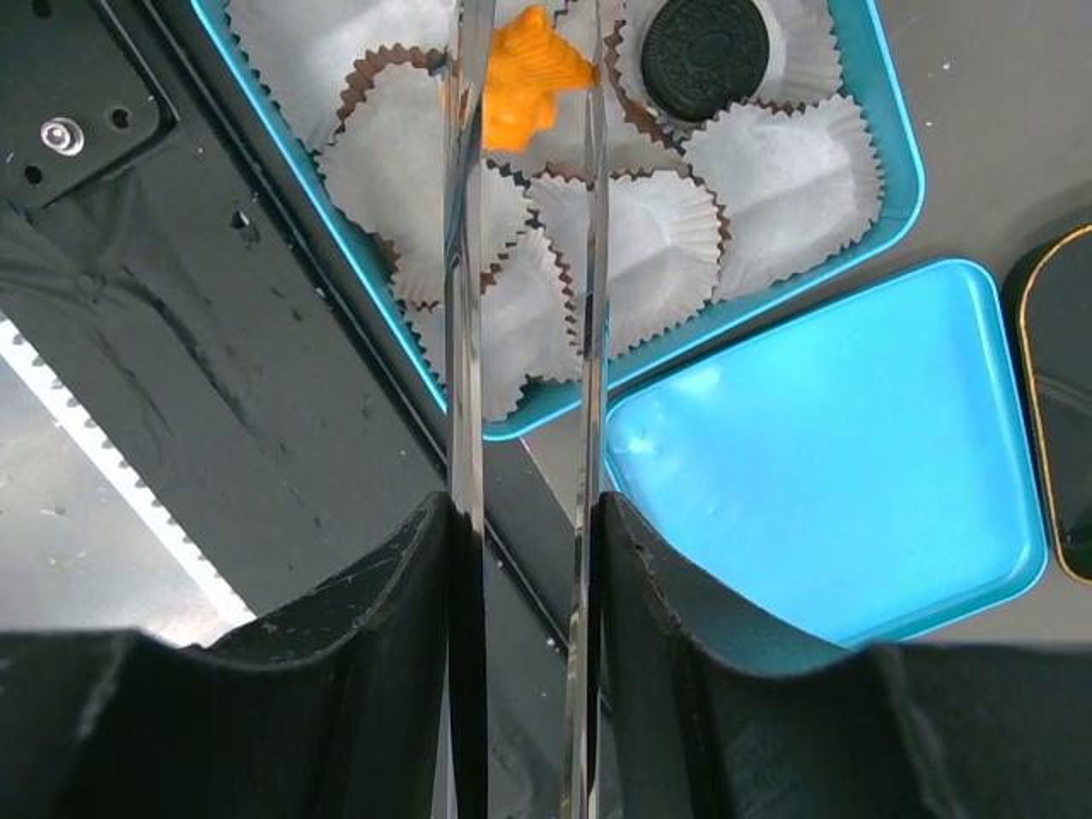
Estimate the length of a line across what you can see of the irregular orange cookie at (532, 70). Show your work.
Real size ~ 3.1 cm
Edge pixels: (482, 116), (566, 40)
Apparent size = sqrt((566 - 482)**2 + (116 - 40)**2) = 113 px
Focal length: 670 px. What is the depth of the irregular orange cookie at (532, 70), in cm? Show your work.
Distance = focal length * real size / apparent size = 670 * 3.1 / 113 = 18.4 cm
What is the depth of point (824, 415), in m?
0.309
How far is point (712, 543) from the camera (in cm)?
32.8
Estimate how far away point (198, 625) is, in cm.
32.1
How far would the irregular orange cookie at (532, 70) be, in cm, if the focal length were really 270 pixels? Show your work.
Distance = focal length * real size / apparent size = 270 * 3.1 / 113 = 7.4 cm
